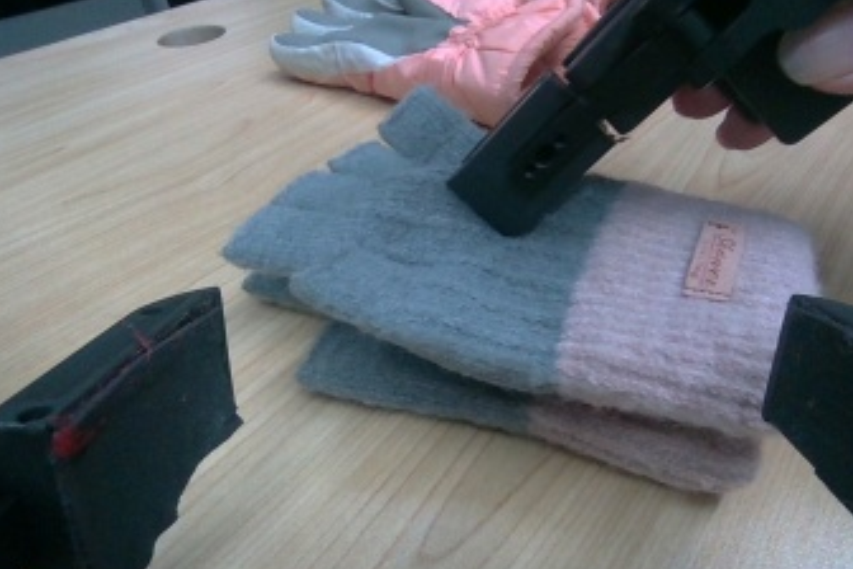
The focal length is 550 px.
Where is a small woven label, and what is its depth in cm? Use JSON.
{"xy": [717, 252], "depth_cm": 12.7}
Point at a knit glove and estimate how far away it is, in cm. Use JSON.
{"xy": [549, 311], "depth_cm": 13.1}
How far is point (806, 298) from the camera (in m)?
0.083
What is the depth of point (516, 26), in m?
0.243
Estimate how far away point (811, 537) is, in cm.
12.2
